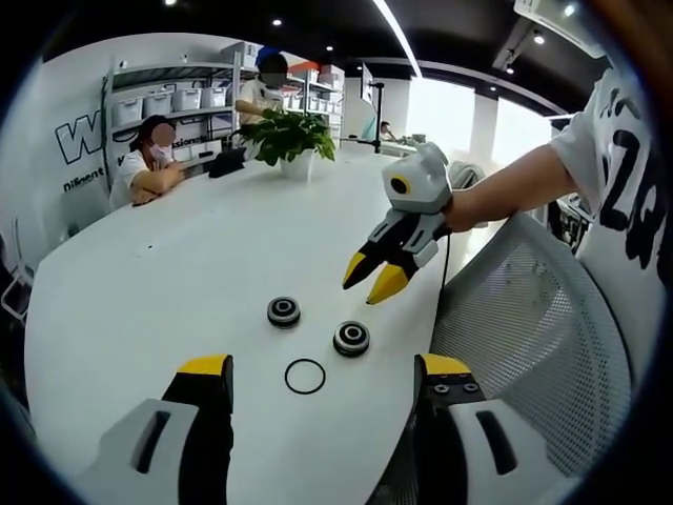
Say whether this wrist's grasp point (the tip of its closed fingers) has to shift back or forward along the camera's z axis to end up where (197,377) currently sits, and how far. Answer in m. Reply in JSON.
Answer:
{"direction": "back", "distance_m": 0.040}

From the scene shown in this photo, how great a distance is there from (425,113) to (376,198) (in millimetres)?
5082

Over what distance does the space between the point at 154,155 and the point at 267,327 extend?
1.16m

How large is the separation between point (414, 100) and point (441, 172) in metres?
5.60

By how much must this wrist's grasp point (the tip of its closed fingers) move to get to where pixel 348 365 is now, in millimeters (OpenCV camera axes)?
(15, 64, 113)

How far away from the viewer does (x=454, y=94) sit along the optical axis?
11.688 ft

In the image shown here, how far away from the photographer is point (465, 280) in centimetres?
30.9

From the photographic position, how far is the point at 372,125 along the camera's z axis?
6.226 ft

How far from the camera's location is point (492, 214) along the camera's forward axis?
25.9cm

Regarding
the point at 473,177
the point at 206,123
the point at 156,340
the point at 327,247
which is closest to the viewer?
the point at 156,340

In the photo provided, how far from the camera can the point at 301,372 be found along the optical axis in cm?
21.7

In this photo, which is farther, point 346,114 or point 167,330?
point 346,114

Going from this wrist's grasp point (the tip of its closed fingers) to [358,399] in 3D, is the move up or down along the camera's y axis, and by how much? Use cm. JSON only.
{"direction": "down", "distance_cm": 8.8}

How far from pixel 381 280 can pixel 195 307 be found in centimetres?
26.3

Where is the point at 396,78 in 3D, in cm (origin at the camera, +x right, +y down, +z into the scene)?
(158.2, -436.2, 399.4)

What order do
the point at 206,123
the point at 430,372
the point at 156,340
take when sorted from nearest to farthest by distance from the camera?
1. the point at 430,372
2. the point at 156,340
3. the point at 206,123

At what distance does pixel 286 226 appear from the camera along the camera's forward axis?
0.50 metres

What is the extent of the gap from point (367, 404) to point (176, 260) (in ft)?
1.37

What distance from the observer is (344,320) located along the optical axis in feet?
0.94

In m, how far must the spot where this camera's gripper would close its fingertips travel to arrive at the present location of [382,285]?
0.12

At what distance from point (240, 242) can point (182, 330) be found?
0.23m

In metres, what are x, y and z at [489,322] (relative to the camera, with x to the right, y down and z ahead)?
(0.196, 0.083, 0.218)

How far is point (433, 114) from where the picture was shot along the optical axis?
13.239ft

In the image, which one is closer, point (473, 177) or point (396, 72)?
point (473, 177)

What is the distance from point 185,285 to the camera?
31.2cm

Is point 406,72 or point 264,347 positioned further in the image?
point 406,72

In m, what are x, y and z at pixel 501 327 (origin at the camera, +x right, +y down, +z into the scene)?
(0.198, 0.084, 0.196)
